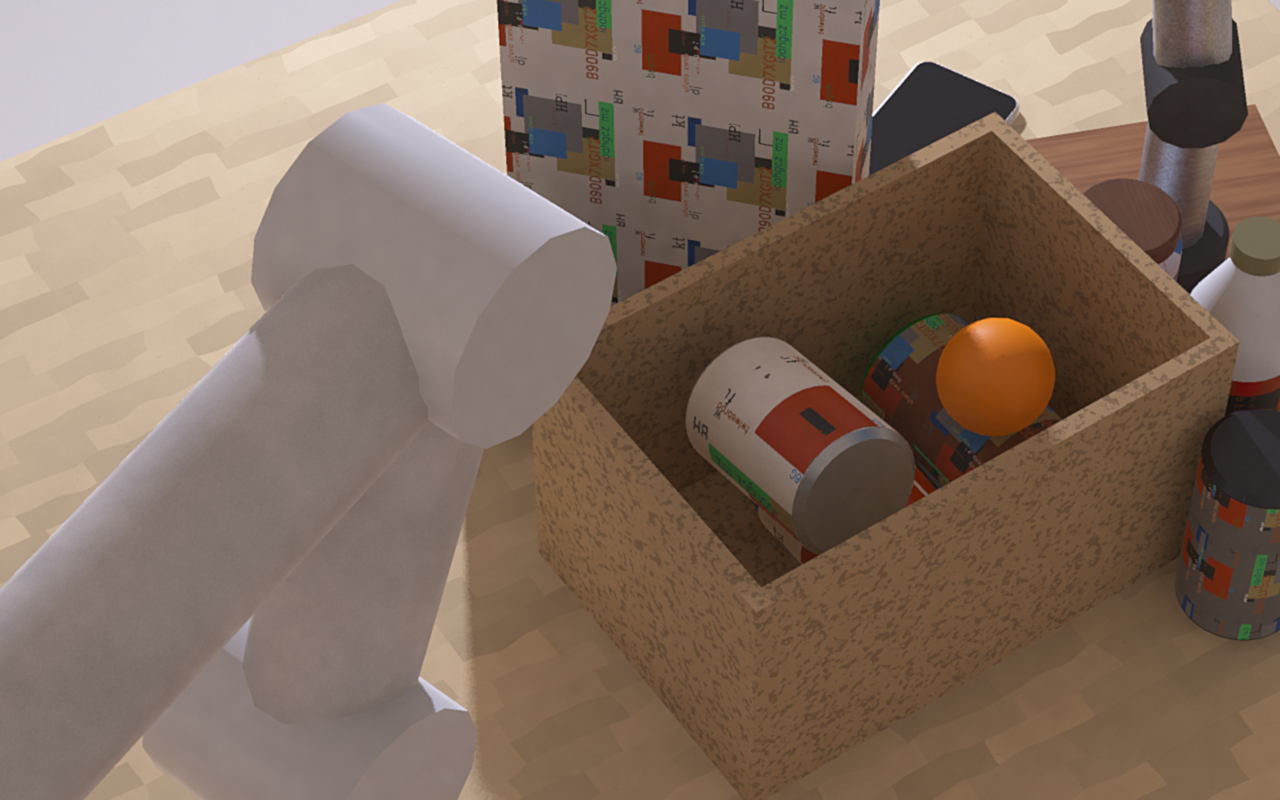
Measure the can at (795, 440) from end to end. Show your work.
Physical size ≈ 12.1 cm
Edges: (710, 364), (883, 518)
Size in pixels = sqrt((883 - 710)^2 + (518 - 364)^2) = 232 px
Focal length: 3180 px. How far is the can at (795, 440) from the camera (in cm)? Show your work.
Distance = focal length * physical size / size in pixels = 3180 * 12.1 / 232 = 165.9 cm
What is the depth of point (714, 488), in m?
1.767
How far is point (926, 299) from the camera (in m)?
1.785
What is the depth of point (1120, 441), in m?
1.608
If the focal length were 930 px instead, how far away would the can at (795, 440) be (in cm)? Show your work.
Distance = focal length * physical size / size in pixels = 930 * 12.1 / 232 = 48.5 cm
